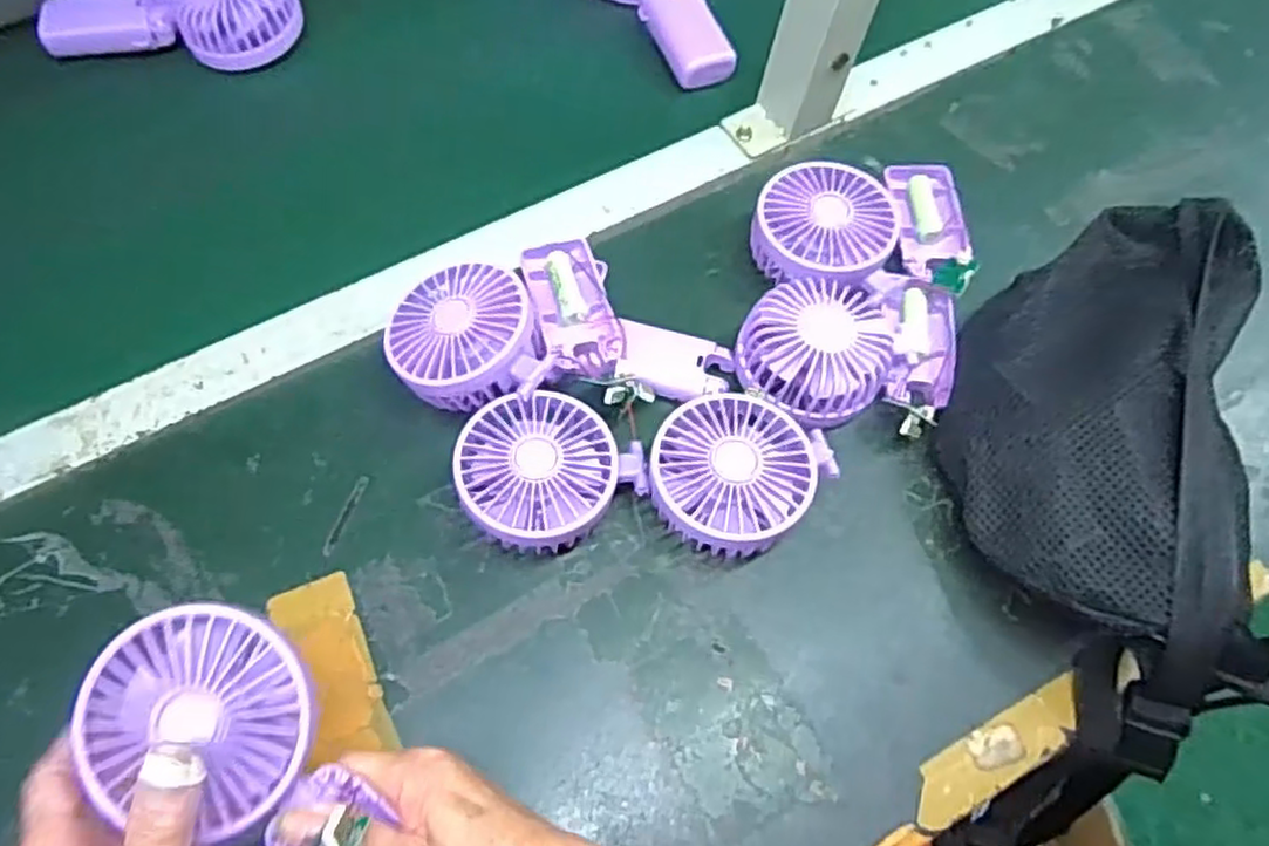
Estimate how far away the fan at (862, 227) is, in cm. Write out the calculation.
Edge pixels: (750, 225), (971, 240)
Actual size ≈ 14.3 cm
Size in the image = √((971 − 750)² + (240 − 225)²) = 222 px
Focal length ≈ 840 px
Depth = focal length × actual size / size in the image = 840 × 14.3 / 222 = 54.1 cm
